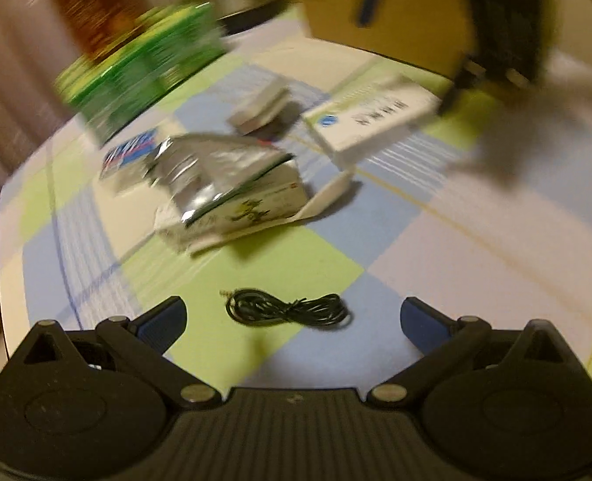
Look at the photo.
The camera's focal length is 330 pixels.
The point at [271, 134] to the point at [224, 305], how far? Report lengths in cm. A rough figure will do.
Approximately 19 cm.
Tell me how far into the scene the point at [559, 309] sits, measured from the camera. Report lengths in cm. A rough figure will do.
Approximately 17 cm.
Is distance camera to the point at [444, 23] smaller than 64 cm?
Yes.
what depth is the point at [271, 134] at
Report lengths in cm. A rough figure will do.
Approximately 33 cm.
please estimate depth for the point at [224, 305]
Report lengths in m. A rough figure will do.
Approximately 0.24 m.
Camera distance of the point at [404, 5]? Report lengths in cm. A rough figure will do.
Approximately 28 cm.
